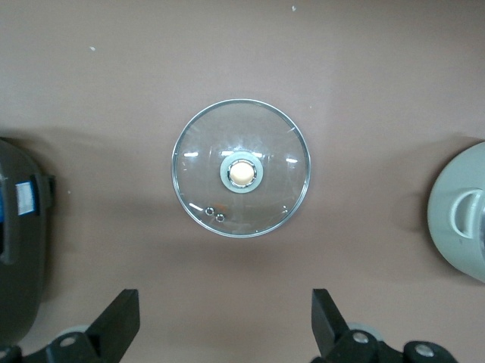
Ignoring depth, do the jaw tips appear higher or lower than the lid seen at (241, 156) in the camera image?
lower
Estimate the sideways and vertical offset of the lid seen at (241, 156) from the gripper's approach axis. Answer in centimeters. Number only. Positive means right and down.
(0.4, -8.0)
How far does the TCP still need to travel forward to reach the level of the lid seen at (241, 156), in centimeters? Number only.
32.2
